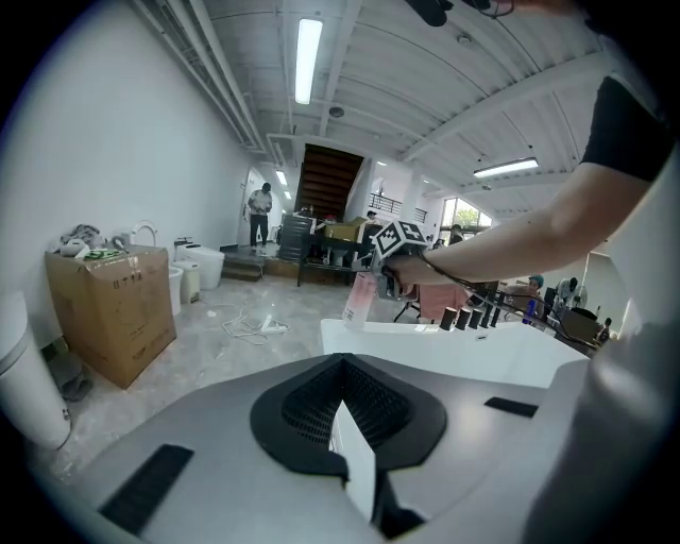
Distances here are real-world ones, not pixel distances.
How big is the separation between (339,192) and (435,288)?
11.846 ft

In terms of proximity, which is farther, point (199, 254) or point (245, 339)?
point (199, 254)

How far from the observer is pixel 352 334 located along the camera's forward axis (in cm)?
47.0

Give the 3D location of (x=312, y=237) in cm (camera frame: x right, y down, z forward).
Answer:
(-43.0, -55.7, 248.8)

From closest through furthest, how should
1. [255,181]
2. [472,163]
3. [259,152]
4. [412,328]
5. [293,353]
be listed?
[412,328] < [293,353] < [472,163] < [259,152] < [255,181]

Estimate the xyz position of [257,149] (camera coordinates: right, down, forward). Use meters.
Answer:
(-1.770, -2.657, 2.723)

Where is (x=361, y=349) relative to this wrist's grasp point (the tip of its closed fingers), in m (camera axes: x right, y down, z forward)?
(0.058, 0.179, 0.347)

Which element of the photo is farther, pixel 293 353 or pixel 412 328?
pixel 293 353

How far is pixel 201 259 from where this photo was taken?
1.557m

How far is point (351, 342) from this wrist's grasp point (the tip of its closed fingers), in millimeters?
379

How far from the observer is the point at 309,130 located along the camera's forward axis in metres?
2.401

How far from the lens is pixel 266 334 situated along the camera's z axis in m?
1.213

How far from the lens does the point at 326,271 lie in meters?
3.052

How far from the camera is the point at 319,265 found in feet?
9.207

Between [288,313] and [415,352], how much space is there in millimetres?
1404

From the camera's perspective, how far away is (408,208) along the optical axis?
3.076m

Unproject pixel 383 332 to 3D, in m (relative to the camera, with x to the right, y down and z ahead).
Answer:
(0.138, 0.192, 0.490)

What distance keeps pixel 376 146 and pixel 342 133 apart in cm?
70.3

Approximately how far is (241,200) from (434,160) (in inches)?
173.70

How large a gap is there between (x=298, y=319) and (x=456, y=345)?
1.379 metres

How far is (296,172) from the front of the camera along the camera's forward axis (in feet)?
13.531

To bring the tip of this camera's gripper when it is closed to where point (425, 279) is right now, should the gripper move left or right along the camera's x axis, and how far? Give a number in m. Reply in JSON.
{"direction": "right", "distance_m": 0.157}

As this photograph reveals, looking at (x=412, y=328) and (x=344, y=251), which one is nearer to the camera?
(x=412, y=328)

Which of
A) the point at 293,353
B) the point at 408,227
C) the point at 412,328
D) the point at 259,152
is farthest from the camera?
the point at 259,152

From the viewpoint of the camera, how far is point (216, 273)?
1730 millimetres

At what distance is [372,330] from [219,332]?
1.249 m

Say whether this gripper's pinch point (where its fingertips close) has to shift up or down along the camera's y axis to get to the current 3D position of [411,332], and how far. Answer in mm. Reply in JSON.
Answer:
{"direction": "down", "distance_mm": 155}
